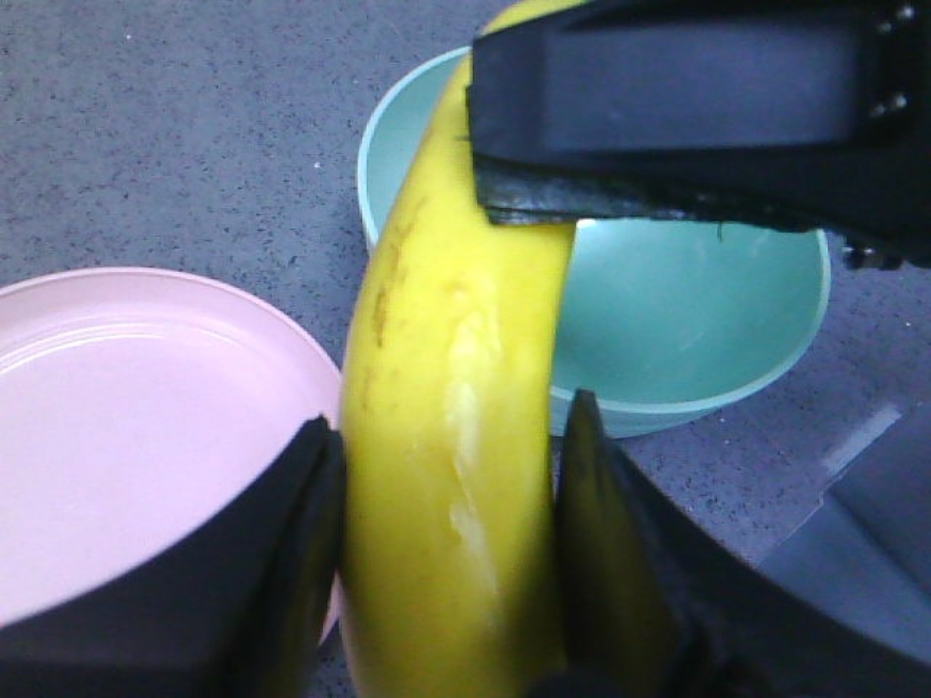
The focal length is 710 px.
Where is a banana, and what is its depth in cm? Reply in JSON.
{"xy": [447, 570], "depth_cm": 11.0}
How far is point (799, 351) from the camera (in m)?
0.263
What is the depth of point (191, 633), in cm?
6.5
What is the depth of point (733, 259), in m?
0.334
